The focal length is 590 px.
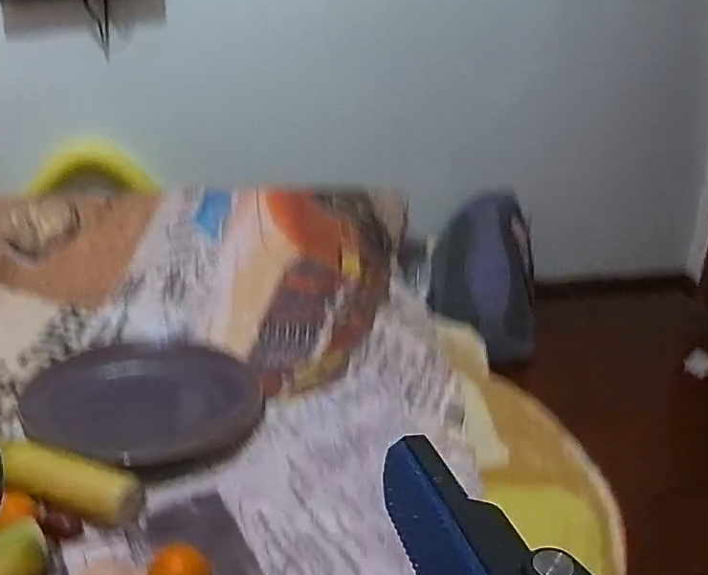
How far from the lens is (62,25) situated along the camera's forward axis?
1246mm

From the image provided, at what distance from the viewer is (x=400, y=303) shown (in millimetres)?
656

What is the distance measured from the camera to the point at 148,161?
4.781 feet

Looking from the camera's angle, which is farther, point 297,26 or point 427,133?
point 427,133

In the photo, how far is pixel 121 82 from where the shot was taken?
4.434 feet

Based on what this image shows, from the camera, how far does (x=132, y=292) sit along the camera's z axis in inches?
24.51

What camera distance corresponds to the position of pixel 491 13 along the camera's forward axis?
4.958 ft

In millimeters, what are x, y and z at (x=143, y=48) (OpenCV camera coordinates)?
(-500, -608, 1329)

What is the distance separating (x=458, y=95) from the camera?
5.216ft

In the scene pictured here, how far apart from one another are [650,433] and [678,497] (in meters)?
0.228

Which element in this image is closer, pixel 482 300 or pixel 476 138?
pixel 482 300

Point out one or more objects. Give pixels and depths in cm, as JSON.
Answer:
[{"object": "dark plate", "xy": [145, 403], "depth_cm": 45.7}]

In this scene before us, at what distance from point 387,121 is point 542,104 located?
49.9 cm

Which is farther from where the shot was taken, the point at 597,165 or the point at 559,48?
the point at 597,165

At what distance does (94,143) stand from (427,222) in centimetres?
96.2

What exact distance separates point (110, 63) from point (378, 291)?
107.0 centimetres

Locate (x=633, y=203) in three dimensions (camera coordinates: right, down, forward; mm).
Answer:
(1005, -285, 1908)

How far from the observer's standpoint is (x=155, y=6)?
1294 mm
